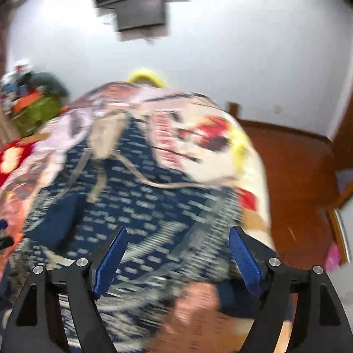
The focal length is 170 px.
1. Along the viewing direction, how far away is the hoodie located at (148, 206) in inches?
11.6
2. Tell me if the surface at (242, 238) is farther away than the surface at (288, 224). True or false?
false
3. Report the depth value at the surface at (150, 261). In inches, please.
8.8
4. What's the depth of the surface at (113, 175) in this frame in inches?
13.2
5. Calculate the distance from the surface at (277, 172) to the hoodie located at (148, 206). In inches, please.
46.7
